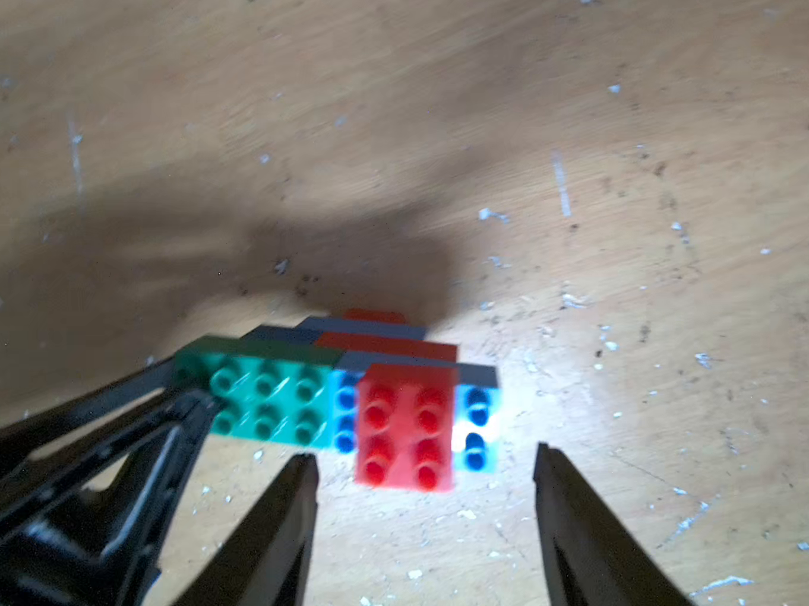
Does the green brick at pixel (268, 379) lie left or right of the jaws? Left
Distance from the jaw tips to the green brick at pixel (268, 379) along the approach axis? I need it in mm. Roughly 49 millimetres
